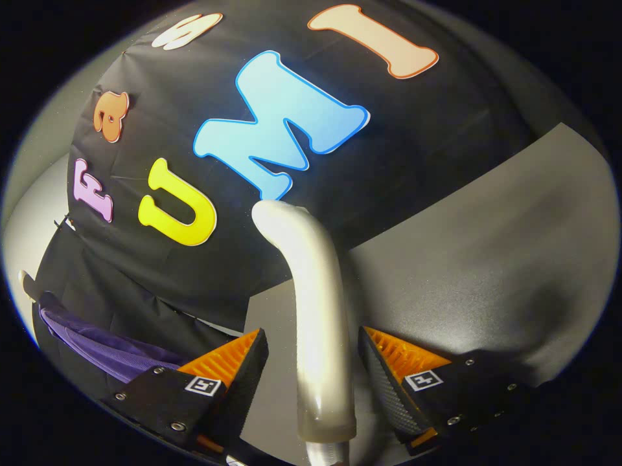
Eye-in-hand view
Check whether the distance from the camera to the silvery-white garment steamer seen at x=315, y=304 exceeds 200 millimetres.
no
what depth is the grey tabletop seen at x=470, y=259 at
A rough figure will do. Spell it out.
one hundred twenty-eight millimetres
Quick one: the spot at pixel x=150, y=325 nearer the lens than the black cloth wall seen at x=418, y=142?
no
